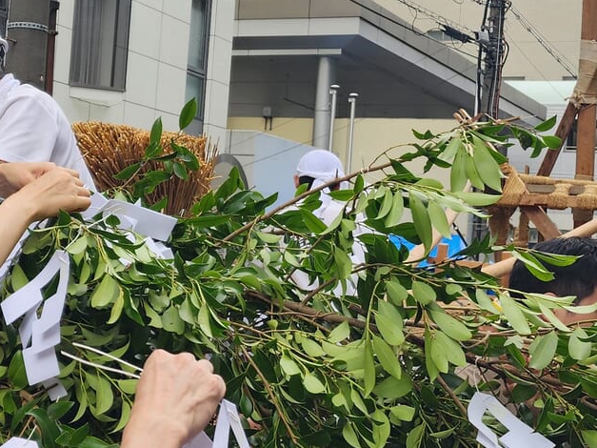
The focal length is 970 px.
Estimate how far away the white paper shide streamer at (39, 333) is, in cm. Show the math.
Endpoints: (58, 250), (52, 399)
Real size ≈ 21.5 cm
Apparent size = √((58 - 52)² + (399 - 250)²) = 149 px
Distance from the camera = focal length · real size / apparent size = 970 · 21.5 / 149 = 140.0 cm
